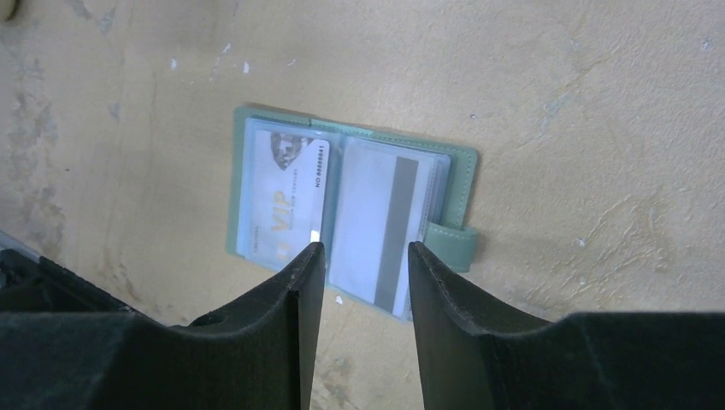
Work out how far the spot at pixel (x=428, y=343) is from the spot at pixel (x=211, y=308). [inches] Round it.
The distance from the spot at pixel (x=428, y=343) to the spot at pixel (x=211, y=308) is 10in.
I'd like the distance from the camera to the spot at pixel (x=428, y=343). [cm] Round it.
Along the camera's viewing axis, the spot at pixel (x=428, y=343) is 9cm out.
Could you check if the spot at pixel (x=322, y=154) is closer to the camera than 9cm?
no
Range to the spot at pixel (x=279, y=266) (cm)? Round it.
In this image, the depth of the spot at pixel (x=279, y=266) is roughly 24cm.
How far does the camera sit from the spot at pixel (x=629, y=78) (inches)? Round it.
The distance from the camera to the spot at pixel (x=629, y=78) is 6in.
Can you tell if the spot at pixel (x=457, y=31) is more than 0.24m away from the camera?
no
